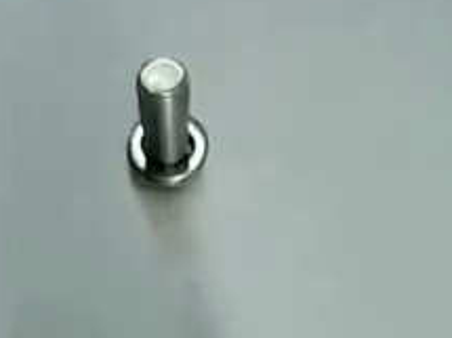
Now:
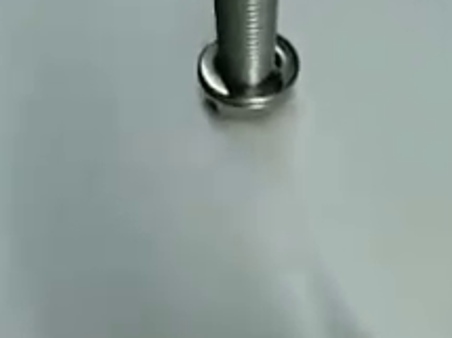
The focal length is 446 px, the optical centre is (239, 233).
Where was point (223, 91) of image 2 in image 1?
[143, 165]
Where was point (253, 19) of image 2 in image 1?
[168, 122]
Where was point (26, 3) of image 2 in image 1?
[1, 43]
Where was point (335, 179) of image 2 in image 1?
[225, 248]
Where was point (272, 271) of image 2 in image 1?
[163, 316]
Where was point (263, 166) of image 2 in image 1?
[169, 231]
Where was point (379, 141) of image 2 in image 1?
[269, 219]
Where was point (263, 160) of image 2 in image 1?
[170, 225]
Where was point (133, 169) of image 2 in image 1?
[68, 218]
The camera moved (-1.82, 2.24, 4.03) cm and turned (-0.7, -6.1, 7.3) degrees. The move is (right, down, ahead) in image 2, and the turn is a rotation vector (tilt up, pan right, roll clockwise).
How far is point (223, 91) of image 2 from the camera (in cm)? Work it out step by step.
Match in image 1: (143, 165)
Lens distortion: too large to triangulate
Depth by eye ≈ 14.8 cm
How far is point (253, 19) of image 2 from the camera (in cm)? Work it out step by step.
Match in image 1: (168, 122)
Lens distortion: too large to triangulate
Depth by eye ≈ 11.9 cm
